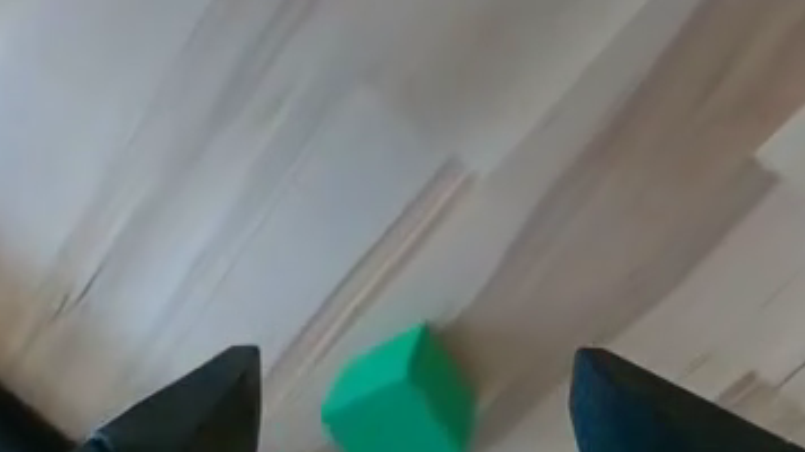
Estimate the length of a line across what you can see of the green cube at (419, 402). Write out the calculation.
Physical size ≈ 4.4 cm
Edge pixels: (338, 446), (467, 377)
Apparent size = √((467 − 338)² + (446 − 377)²) = 146 px
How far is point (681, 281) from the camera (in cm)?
19.6
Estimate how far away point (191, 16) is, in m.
0.204
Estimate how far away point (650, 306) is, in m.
0.201
